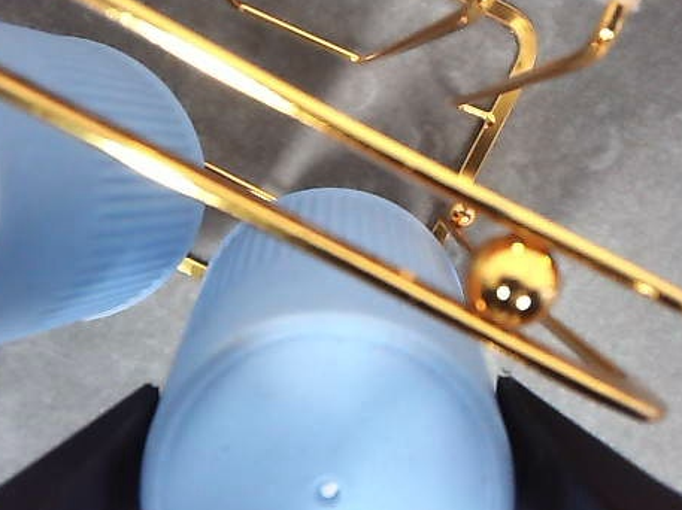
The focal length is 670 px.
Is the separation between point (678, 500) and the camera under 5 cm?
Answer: no
